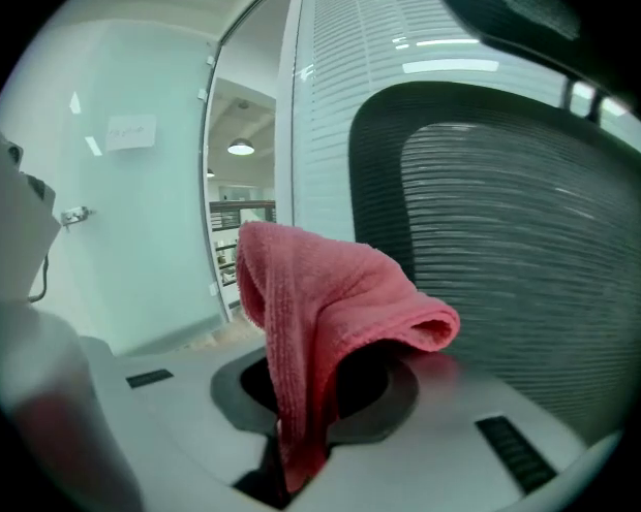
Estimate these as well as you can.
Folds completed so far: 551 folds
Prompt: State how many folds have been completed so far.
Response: 551 folds

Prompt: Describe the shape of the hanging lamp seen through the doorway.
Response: Dome-shaped

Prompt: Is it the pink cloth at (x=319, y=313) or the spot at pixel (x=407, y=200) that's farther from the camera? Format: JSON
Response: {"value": "spot at pixel (x=407, y=200)"}

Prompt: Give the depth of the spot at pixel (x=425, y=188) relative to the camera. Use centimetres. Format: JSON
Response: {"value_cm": 10}

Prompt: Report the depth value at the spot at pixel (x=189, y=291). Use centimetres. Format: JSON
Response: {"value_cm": 85}

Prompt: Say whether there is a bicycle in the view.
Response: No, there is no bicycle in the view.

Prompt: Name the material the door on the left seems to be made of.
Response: Frosted glass

